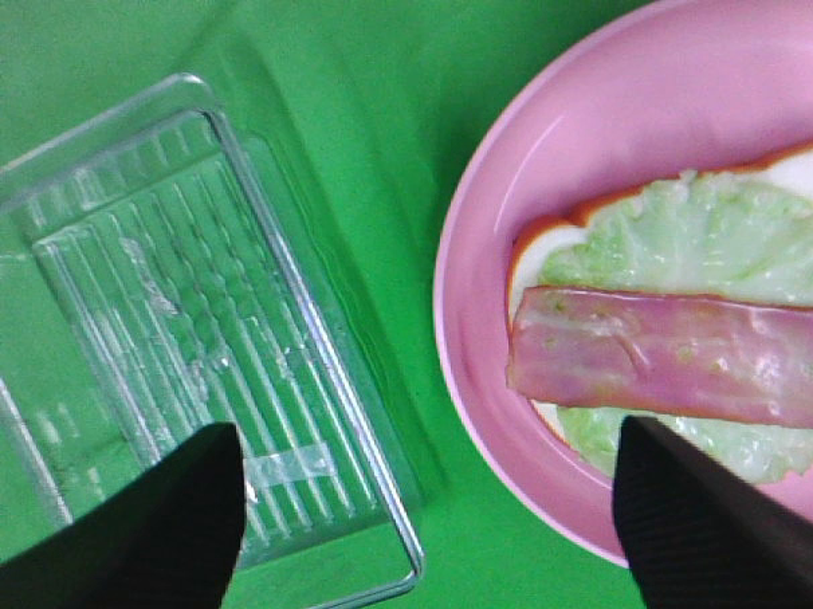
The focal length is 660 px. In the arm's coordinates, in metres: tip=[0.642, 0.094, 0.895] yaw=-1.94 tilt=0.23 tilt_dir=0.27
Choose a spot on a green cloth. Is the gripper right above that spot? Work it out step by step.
Green cloth: pixel (392, 87)
Going straight down, the gripper lands at: (468, 314)
Error right in the picture: about -0.033 m
Error up in the picture: about 0.085 m
Picture right, in the arm's axes = (cos(yaw), sin(yaw)) = (cos(-1.94), sin(-1.94)) = (-0.361, -0.933)
Picture up, in the arm's axes = (-sin(yaw), cos(yaw)) = (0.933, -0.361)
Move = error right * picture right + error up * picture up = -0.033 * (-0.361, -0.933) + 0.085 * (0.933, -0.361) = (0.091, 0.000) m
Target = tip + move = (0.642, 0.094) + (0.091, 0.000) = (0.733, 0.094) m
Length of the move = sqrt(0.091^2 + 0.000^2) = 0.091 m
Lined up (within 0.02 m)? 0.091 >= 0.02, so no
